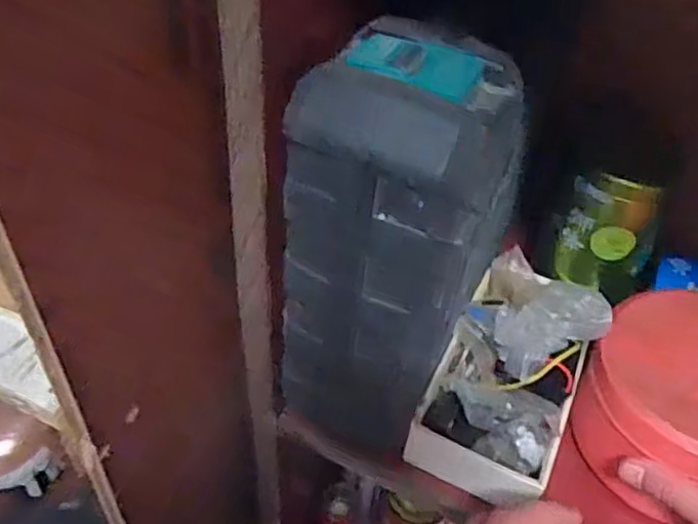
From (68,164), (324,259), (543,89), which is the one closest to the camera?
(68,164)

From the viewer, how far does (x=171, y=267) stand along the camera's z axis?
0.33 meters

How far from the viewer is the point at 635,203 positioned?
432 mm

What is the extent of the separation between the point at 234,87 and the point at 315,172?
48 millimetres

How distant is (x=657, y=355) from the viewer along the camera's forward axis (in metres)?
0.40

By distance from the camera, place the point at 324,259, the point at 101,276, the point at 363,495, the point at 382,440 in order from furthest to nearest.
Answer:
the point at 363,495 → the point at 382,440 → the point at 324,259 → the point at 101,276

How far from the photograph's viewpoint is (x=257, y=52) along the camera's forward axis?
0.26 metres

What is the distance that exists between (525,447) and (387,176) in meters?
0.21

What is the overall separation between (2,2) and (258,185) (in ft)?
0.42

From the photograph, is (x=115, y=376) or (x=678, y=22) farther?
(x=678, y=22)

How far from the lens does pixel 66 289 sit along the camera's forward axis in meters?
0.27

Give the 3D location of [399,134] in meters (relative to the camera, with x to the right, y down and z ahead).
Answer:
(0.020, -0.051, 0.262)

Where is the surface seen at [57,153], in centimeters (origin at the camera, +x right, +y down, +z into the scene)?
(-10.1, -3.8, 23.7)

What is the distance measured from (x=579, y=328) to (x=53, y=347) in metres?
0.29

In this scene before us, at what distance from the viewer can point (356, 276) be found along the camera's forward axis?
0.31 metres

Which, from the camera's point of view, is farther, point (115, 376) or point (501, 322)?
point (501, 322)

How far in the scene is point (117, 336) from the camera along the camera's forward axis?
1.027 ft

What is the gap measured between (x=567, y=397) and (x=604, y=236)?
0.11m

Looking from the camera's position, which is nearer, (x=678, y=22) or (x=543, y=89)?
(x=678, y=22)

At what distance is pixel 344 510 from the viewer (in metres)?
0.68

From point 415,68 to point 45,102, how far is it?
142 mm

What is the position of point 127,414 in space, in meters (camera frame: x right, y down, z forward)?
(-0.111, 0.076, 0.347)

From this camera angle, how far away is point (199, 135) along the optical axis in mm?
305
